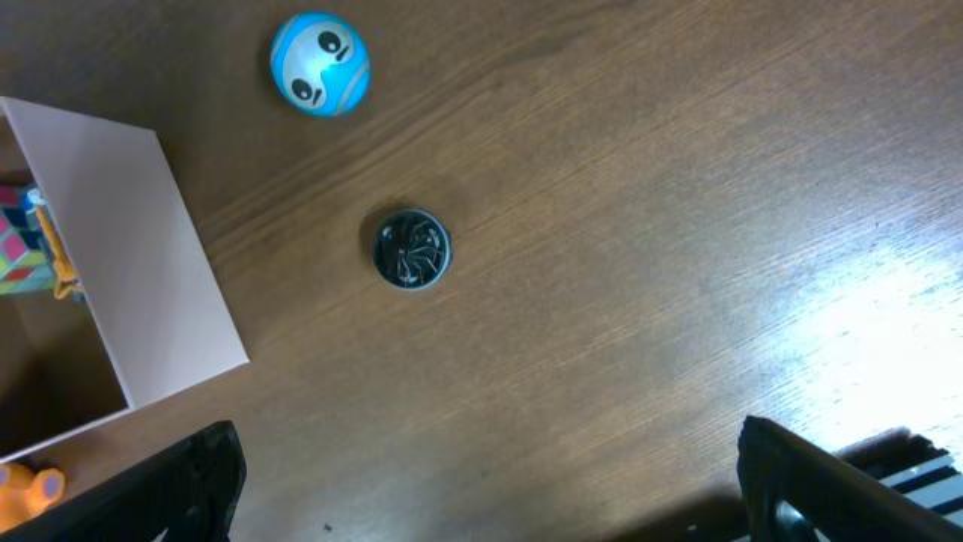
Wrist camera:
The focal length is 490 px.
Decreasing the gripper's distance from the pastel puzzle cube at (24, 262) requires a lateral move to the left.
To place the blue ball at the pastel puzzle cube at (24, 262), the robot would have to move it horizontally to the left in the image.
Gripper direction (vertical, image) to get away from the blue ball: down.
